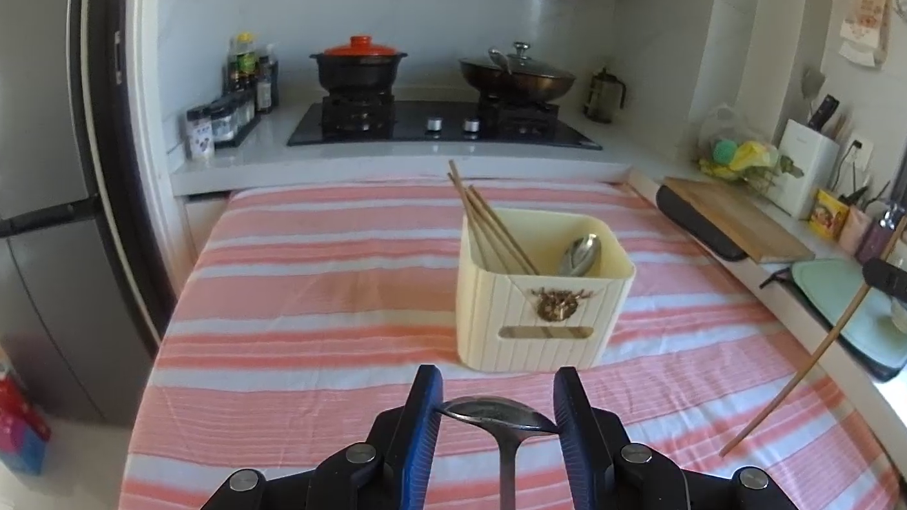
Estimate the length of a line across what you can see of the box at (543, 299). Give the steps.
True size: about 17.7 cm
Edges: (539, 371), (550, 212)
Apparent size = sqrt((550 - 539)^2 + (371 - 212)^2) = 159 px
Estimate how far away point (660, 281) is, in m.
0.583
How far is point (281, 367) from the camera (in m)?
0.359
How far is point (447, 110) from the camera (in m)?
1.075
